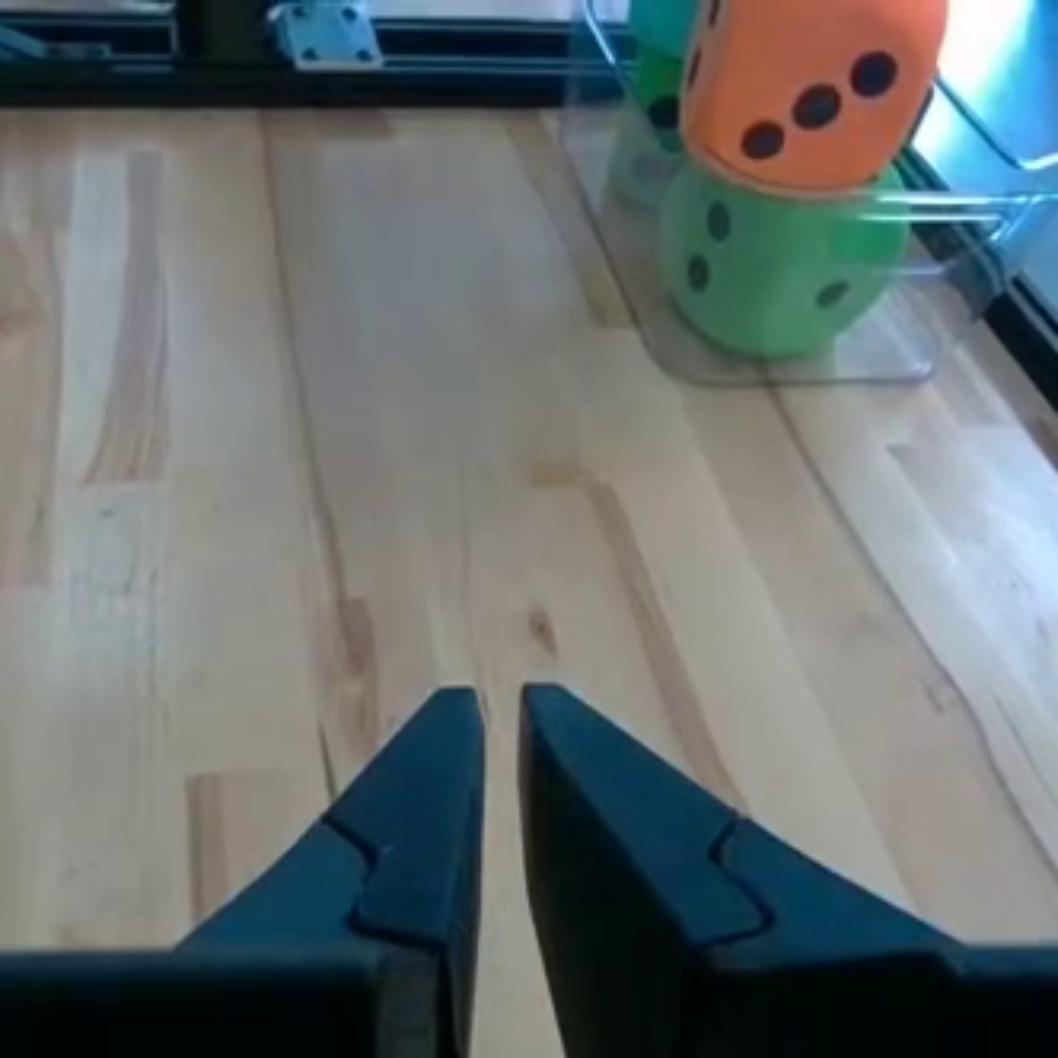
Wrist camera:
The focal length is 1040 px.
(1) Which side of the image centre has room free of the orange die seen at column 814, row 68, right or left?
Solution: Left.
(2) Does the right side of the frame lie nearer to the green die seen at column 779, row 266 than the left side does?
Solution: Yes.
